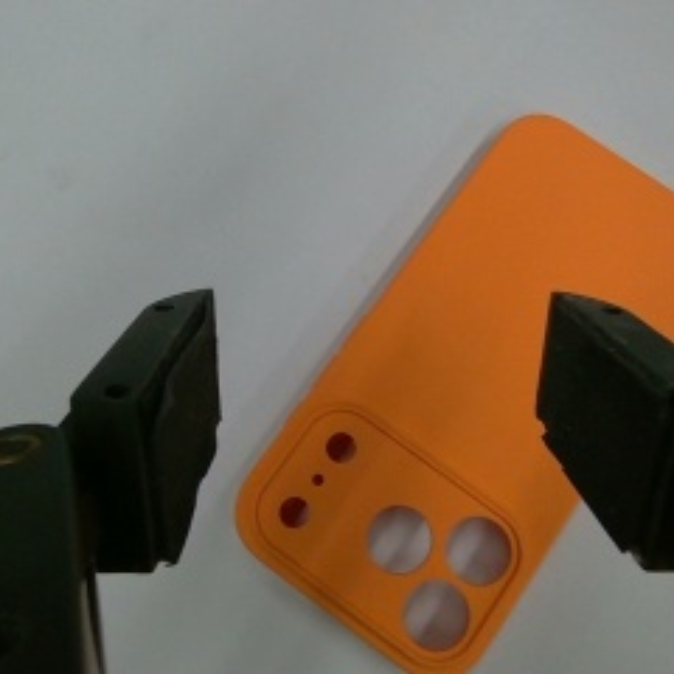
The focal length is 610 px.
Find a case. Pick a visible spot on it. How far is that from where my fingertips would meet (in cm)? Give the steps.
Where the fingertips would meet: at (397, 348), depth ≈ 11.2 cm
Case: at (492, 408), depth ≈ 16.7 cm
Ahead = object depth − fingertip depth = 16.7 − 11.2 = 5.5 cm
Right of the fingertips ≈ 3.1 cm
Down from the fingertips ≈ 1.8 cm
Straight-line distance = √(ahead² + right² + down²) = √(5.5² + 3.1² + 1.8²) = 6.6 cm
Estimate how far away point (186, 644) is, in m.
0.165
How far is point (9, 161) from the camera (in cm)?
18.9
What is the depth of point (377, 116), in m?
0.195
